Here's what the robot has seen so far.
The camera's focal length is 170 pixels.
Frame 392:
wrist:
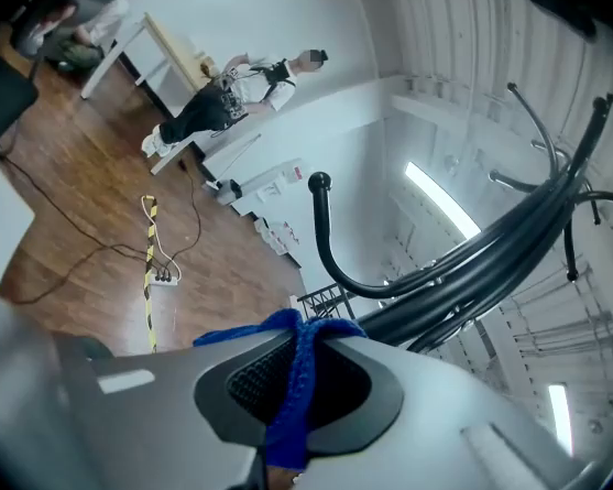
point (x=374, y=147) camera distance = 2.40 metres
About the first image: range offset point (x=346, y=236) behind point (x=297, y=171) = 1.84 metres
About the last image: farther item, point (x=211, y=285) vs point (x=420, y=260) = point (x=420, y=260)
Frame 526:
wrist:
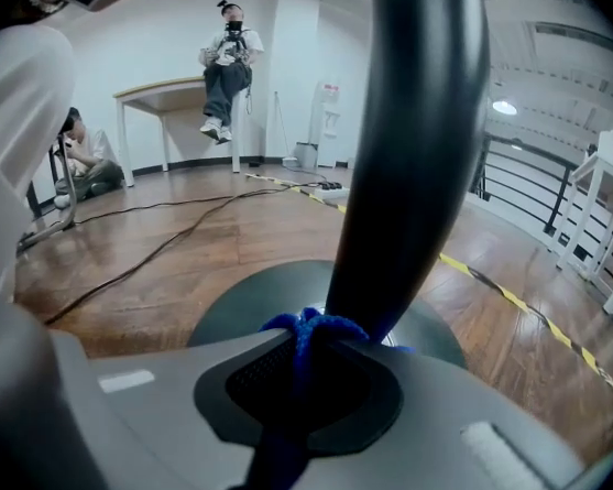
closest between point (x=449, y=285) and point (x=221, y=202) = point (x=449, y=285)
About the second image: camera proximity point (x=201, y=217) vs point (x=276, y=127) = point (x=201, y=217)
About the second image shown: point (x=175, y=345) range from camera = 0.13 metres
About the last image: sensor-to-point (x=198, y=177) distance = 1.01 metres
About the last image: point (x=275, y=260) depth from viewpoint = 0.28 metres
